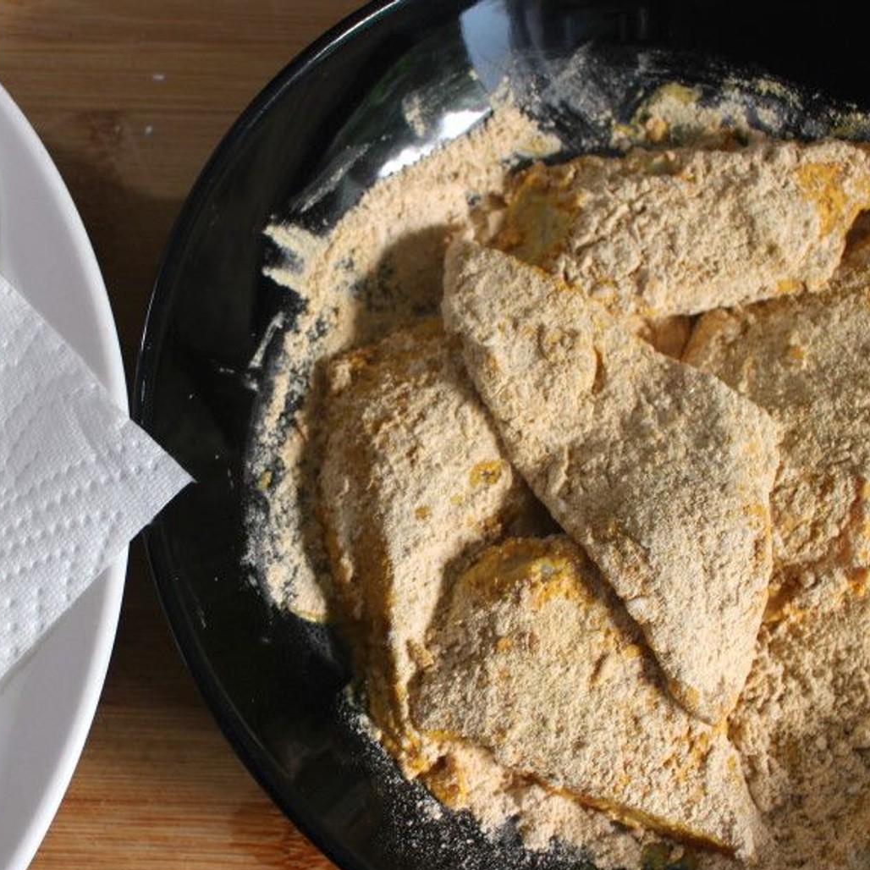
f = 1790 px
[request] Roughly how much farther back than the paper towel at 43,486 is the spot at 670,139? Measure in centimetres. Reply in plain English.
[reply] Estimated 6.7 cm.
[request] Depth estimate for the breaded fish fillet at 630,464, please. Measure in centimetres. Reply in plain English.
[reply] The depth is 44.7 cm.
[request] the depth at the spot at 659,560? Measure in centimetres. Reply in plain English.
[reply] Roughly 43.8 cm from the viewpoint.
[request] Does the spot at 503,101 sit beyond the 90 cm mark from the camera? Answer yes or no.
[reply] No.
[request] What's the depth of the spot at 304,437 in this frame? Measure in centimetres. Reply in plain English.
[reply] It's 46.6 cm away.
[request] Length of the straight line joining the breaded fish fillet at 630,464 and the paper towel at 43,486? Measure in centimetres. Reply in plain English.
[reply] Roughly 14.5 cm in a straight line.
